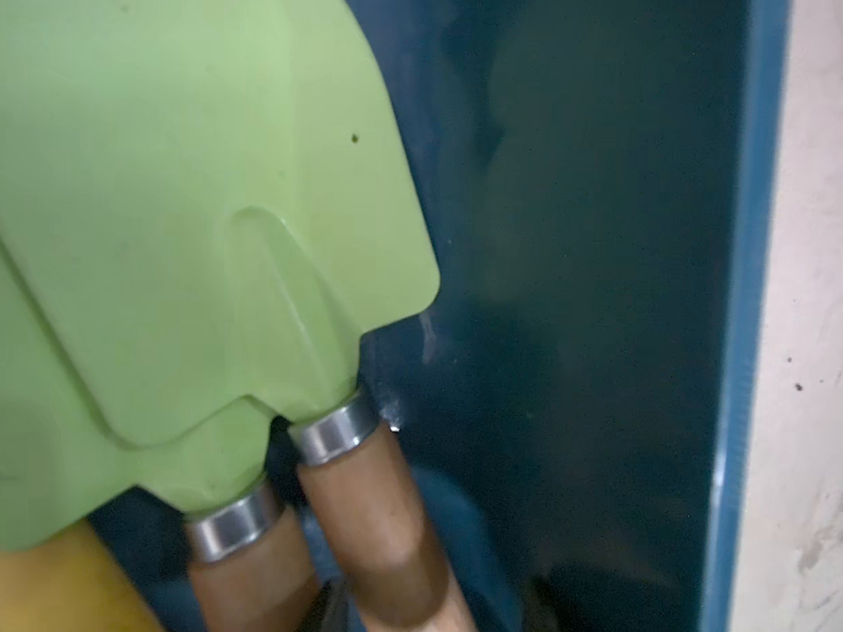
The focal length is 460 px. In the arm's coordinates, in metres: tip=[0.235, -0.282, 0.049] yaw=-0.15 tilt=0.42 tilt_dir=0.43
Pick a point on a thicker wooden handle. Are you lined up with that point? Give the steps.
Thicker wooden handle: at (256, 590)
Where the gripper would land: (425, 523)
Error right in the picture ≈ -0.037 m
Error up in the picture ≈ 0.003 m
Picture right, in the arm's axes = (cos(yaw), sin(yaw)) = (cos(-0.15), sin(-0.15)) = (0.989, -0.149)
Picture up, in the arm's axes = (-sin(yaw), cos(yaw)) = (0.149, 0.989)
Move = error right × picture right + error up × picture up = -0.037 × (0.989, -0.149) + 0.003 × (0.149, 0.989) = (-0.036, 0.008) m
Target = tip + move = (0.235, -0.282) + (-0.036, 0.008) = (0.199, -0.274) m
Distance to move = √((-0.036)² + 0.008²) = 0.037 m
Lined up (within 0.02 m)? 0.037 ≥ 0.02, so no
